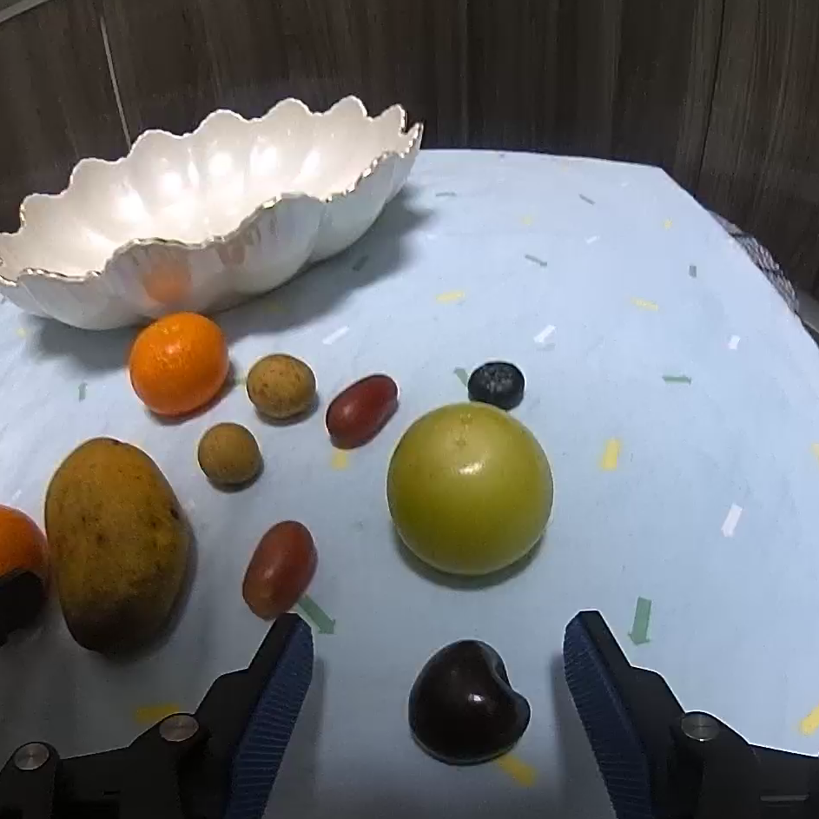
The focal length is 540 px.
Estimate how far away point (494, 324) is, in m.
0.238
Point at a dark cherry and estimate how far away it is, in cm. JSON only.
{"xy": [469, 701], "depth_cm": 11.3}
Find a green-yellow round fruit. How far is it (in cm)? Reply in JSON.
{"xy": [469, 486], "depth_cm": 13.3}
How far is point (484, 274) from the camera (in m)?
0.269
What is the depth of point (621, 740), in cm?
8.0
